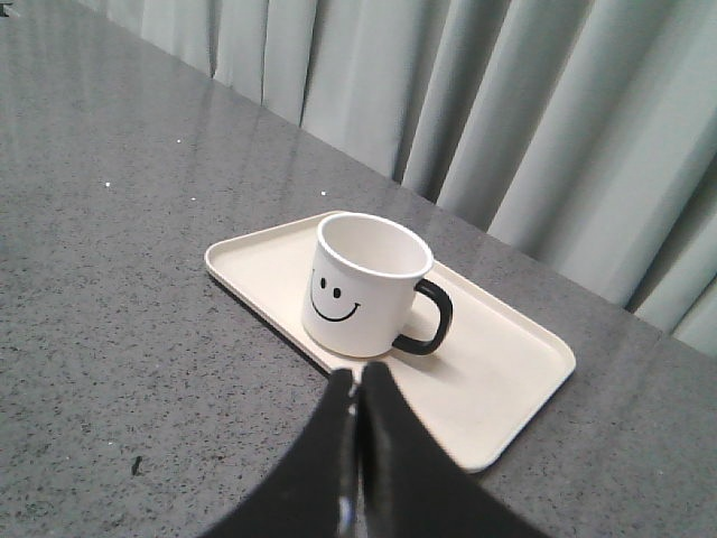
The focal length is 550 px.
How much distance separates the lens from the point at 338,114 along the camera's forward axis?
32.67 inches

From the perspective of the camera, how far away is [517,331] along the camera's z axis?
1.735 ft

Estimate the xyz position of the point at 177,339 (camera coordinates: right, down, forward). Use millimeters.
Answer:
(-132, 62, 412)

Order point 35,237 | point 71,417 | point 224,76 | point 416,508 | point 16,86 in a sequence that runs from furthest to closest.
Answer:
point 224,76 > point 16,86 > point 35,237 > point 71,417 > point 416,508

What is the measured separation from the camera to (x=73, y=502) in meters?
0.291

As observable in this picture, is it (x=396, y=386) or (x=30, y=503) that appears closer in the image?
(x=396, y=386)

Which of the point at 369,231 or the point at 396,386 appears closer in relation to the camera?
the point at 396,386

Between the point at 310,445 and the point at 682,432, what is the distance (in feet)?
1.615

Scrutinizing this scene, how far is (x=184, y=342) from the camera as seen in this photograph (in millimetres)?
410

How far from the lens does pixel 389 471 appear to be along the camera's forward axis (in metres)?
0.075

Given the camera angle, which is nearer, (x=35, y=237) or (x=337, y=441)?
(x=337, y=441)

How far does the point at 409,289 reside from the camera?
405 mm

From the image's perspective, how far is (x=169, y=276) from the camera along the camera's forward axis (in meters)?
0.474

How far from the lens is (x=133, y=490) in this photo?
0.305 metres

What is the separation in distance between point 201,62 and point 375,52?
0.395 meters

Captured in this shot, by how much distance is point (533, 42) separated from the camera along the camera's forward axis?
0.638 metres

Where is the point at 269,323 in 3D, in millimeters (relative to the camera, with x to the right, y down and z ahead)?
(-68, 54, 440)

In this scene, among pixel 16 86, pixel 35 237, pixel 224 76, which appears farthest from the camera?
pixel 224 76

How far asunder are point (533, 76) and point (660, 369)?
1.163ft

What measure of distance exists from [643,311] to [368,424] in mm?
626

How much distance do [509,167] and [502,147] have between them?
0.090 feet

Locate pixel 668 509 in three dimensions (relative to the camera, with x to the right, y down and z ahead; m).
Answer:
(0.220, 0.178, 0.390)

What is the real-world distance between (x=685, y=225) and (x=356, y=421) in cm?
61.3
